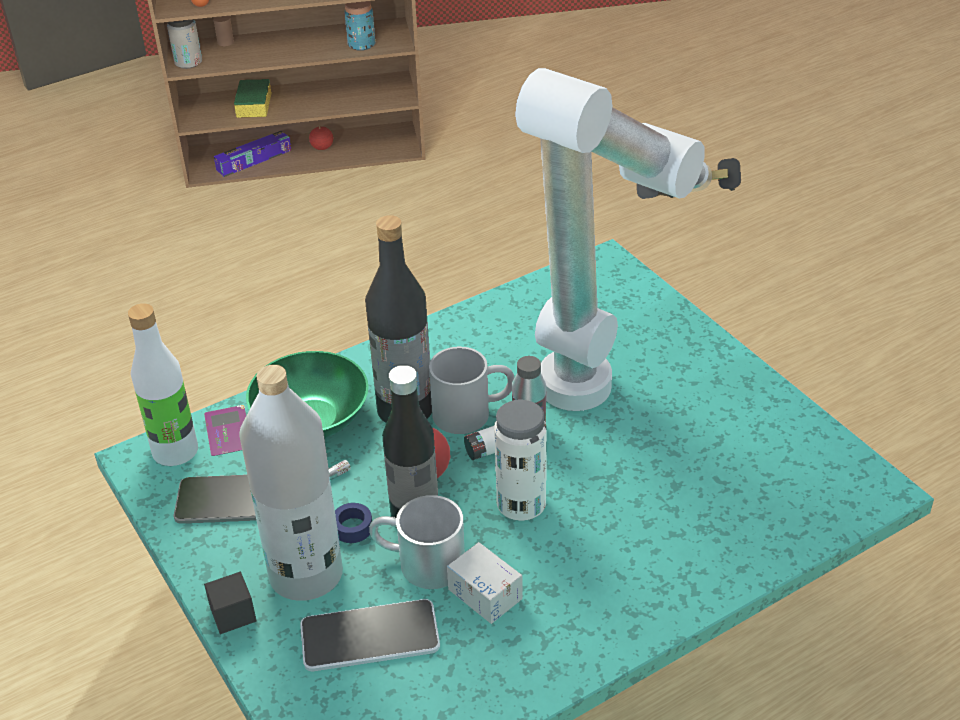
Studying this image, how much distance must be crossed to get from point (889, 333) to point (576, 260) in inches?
55.63

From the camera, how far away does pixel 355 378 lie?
178.6 cm

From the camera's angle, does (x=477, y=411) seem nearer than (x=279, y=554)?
No

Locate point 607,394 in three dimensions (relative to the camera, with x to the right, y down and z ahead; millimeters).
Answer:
(170, 46, 1785)

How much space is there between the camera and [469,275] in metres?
3.011

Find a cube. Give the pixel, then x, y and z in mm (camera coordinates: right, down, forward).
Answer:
(230, 602), at (-278, 271, 1495)

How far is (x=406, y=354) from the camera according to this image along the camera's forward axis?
168.3cm

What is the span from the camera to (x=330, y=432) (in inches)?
67.16

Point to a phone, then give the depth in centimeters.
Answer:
(369, 635), 149.9 centimeters

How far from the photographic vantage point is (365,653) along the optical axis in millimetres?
1480

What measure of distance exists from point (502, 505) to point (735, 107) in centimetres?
217.9

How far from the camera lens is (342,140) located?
344.4 centimetres

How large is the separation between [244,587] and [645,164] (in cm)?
68.6

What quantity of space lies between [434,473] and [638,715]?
76.2 cm

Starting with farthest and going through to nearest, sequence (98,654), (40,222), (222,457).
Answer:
(40,222), (98,654), (222,457)

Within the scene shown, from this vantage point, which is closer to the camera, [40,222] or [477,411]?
[477,411]

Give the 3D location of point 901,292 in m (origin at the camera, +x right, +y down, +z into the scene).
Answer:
(0.919, -0.147, 2.921)

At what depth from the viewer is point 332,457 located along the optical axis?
1724 millimetres

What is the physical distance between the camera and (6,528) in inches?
97.32
